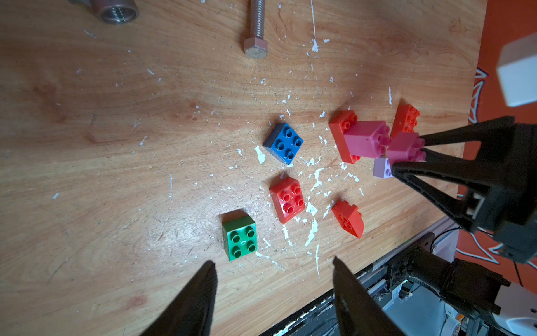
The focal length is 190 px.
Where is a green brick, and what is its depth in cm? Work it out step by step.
Location: (235, 229)
Edges: (224, 243), (256, 232)
Size in pixels = √((256 − 224)² + (243 − 232)²) = 34 px
Actual size ≈ 3.4 cm
Distance from the camera = focal length × actual size / size in pixels = 190 × 3.4 / 34 = 19.0 cm
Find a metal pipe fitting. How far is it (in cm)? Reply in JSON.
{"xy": [116, 12], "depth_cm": 13.0}
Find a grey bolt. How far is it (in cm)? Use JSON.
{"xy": [256, 46], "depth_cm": 17.1}
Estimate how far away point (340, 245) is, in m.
0.311
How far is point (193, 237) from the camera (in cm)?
18.9
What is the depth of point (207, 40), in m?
0.170
